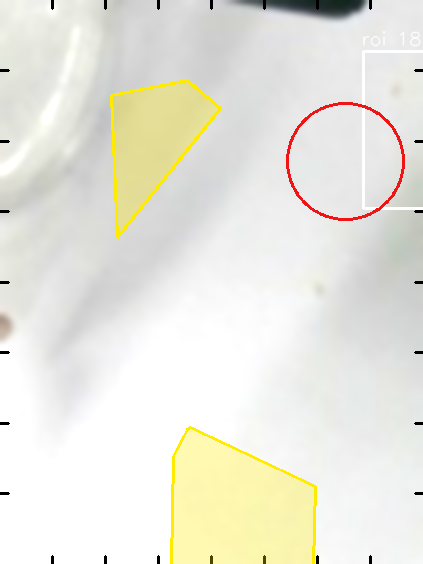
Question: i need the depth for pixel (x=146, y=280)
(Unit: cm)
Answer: Estimated at 17.5 cm.

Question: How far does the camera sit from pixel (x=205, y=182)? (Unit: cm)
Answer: 16.9 cm.

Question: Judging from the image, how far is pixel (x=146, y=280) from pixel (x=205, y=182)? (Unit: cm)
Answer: Close to 2.3 cm.

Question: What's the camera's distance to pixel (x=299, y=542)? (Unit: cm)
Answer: Roughly 15.6 cm from the viewpoint.

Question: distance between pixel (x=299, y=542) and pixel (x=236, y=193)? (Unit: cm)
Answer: Best guess: 6.7 cm.

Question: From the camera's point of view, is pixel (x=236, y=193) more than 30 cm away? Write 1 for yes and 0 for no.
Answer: 0

